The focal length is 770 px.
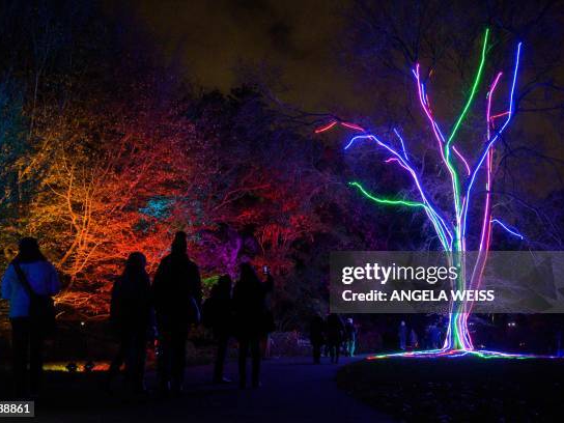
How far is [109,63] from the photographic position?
22.7m

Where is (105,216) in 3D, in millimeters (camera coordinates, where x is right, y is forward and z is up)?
(-4827, 21021, -127)

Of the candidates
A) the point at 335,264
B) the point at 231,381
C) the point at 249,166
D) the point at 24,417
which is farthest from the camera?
the point at 335,264

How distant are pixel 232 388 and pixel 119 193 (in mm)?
11130

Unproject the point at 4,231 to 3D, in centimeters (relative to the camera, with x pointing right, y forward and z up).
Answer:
(-648, 1797, -47)

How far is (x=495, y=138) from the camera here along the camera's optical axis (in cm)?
2259

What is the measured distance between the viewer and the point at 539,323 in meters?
40.1

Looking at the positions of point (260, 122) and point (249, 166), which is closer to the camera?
point (260, 122)

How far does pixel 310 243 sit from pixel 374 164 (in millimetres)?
14187

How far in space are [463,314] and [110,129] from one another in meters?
11.8

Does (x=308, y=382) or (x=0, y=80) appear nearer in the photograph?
(x=308, y=382)

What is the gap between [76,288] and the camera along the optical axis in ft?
74.0

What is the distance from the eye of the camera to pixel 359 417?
8.39 m

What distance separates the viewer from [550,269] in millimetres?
27194

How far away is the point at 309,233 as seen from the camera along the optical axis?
35.9 meters

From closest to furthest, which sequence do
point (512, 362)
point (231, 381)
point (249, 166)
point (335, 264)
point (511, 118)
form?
point (231, 381)
point (512, 362)
point (511, 118)
point (249, 166)
point (335, 264)

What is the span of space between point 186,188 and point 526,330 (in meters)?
22.8

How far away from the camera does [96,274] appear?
71.6 feet

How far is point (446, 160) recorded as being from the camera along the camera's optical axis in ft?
77.3

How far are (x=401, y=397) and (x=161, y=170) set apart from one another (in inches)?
539

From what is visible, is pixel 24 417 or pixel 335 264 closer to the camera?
pixel 24 417

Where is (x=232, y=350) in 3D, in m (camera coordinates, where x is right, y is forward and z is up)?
(-1.93, 30.20, -5.46)

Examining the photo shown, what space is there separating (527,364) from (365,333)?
28.8 meters
